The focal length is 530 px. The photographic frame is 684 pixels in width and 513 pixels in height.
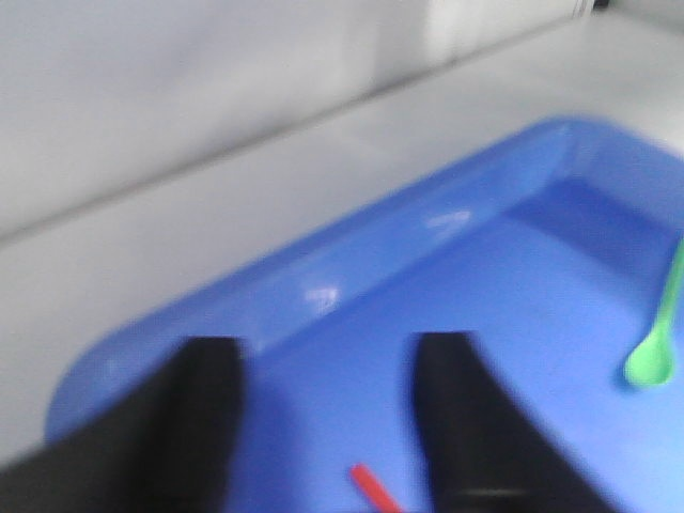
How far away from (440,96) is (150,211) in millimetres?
248

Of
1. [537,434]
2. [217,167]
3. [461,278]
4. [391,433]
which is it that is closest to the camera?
[537,434]

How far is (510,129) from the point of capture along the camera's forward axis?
392mm

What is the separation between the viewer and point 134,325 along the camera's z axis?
21.9cm

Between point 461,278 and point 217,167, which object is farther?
point 217,167

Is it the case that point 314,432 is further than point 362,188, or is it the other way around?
point 362,188

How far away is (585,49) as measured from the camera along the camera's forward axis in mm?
500

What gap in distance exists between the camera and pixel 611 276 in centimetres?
27.0

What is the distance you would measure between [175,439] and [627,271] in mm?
263

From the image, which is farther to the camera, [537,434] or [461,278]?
[461,278]

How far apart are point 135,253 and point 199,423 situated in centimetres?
23.6

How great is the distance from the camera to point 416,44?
43.2 cm

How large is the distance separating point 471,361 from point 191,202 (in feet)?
0.884

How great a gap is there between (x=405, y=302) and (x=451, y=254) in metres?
0.044

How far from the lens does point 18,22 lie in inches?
10.07

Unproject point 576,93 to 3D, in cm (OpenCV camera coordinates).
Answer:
(20.0, -11.4, 43.3)

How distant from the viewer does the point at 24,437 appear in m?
0.218

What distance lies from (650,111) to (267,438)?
379 mm

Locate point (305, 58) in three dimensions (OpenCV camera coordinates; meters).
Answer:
(-0.018, -0.123, 0.371)

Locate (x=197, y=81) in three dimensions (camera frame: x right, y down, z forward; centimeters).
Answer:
(-8.3, -9.4, 32.9)

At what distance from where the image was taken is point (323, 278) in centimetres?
25.1

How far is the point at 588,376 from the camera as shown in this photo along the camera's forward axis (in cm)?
22.7

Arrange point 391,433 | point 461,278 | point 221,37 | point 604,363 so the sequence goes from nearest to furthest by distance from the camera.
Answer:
point 391,433 < point 604,363 < point 461,278 < point 221,37
